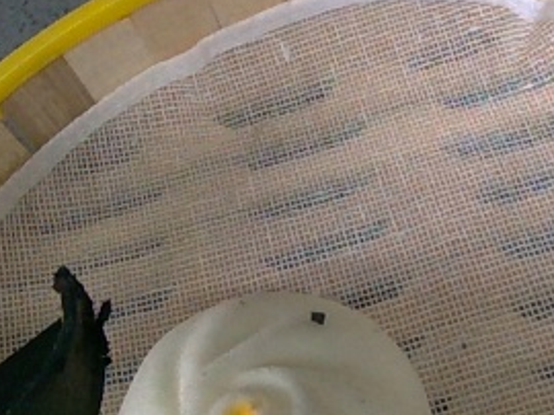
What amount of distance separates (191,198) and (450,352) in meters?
0.068

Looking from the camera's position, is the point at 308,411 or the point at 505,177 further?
the point at 505,177

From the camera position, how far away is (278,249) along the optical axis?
0.183 meters

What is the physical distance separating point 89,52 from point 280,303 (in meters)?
0.075

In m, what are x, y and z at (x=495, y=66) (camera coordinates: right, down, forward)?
(0.051, -0.033, 0.187)

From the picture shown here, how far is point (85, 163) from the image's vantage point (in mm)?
193

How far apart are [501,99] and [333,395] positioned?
0.087 meters

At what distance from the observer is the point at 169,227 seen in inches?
7.45

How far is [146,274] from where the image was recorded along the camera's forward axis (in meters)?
0.185

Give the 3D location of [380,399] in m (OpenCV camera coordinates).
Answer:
(0.018, 0.032, 0.138)

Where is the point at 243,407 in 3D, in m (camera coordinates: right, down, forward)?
(-0.005, 0.031, 0.131)

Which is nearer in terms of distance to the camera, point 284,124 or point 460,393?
point 460,393

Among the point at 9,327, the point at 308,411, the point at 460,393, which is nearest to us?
the point at 308,411

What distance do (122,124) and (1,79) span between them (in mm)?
29

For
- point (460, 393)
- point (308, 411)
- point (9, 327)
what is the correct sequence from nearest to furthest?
point (308, 411), point (460, 393), point (9, 327)

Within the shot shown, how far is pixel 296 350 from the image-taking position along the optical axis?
0.453 ft

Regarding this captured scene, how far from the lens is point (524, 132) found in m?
0.181

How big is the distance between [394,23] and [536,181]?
50mm

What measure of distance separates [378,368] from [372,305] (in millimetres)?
33

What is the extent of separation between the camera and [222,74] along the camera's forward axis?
19.5 centimetres

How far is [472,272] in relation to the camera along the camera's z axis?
17.1 centimetres

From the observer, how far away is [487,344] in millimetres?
164

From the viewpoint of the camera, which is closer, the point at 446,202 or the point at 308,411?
the point at 308,411
